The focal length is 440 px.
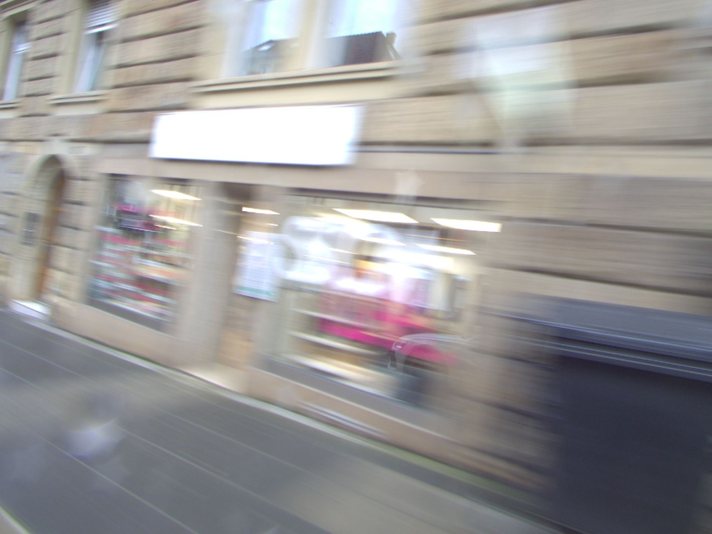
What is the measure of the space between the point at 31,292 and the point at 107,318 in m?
3.18

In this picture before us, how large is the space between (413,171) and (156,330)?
395cm

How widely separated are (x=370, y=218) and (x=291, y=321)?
1.81 metres

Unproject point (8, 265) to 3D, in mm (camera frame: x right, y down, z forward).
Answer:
(-6412, -19, 8098)

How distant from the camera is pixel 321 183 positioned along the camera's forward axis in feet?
15.0

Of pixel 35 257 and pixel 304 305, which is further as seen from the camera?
pixel 35 257

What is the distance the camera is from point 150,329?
5777 millimetres

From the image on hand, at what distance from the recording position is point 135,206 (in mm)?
6645

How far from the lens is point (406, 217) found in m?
5.39

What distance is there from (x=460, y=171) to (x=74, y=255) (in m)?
6.20

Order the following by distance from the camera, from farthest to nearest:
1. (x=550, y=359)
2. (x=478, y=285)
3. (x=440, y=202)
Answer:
1. (x=440, y=202)
2. (x=478, y=285)
3. (x=550, y=359)

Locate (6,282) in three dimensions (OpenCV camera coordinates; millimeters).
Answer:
(-6430, 272, 8071)

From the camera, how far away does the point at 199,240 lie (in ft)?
17.9

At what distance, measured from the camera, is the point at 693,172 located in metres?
3.04

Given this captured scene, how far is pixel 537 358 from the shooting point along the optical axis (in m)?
2.33

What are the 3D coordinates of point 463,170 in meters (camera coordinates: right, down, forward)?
(0.95, -0.82, 3.88)

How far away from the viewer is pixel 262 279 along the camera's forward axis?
4838 millimetres

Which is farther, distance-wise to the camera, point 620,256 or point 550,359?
point 620,256

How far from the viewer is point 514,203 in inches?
140

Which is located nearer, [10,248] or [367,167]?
[367,167]

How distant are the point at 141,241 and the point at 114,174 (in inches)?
39.7

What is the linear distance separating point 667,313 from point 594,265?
0.54m

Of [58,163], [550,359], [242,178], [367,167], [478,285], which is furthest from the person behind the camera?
[58,163]
